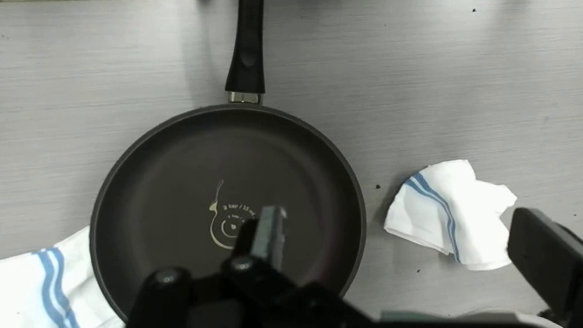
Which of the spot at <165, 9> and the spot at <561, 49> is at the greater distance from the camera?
spot at <561, 49>
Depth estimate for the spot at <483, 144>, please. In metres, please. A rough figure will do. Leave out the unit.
0.58
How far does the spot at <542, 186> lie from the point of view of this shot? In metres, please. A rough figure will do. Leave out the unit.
0.61
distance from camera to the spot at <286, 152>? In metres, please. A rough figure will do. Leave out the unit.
0.53
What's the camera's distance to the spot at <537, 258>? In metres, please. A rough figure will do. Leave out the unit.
0.14
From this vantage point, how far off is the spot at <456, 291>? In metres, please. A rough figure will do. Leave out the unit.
0.62
